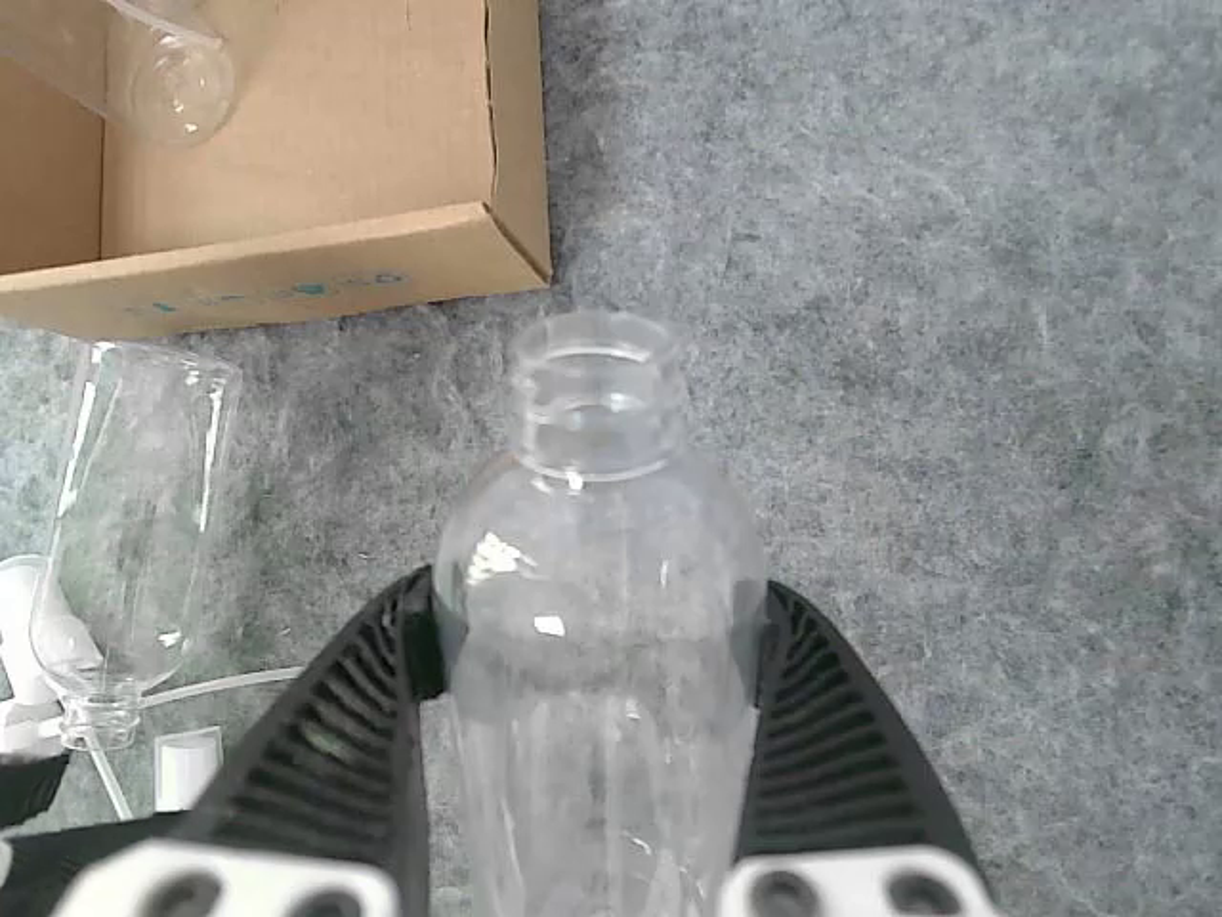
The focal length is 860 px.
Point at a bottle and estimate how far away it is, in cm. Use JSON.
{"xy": [155, 405], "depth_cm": 28.0}
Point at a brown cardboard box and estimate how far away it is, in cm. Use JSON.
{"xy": [371, 176], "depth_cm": 27.8}
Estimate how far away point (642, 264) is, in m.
0.256
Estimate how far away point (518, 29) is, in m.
0.249
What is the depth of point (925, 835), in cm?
8.2
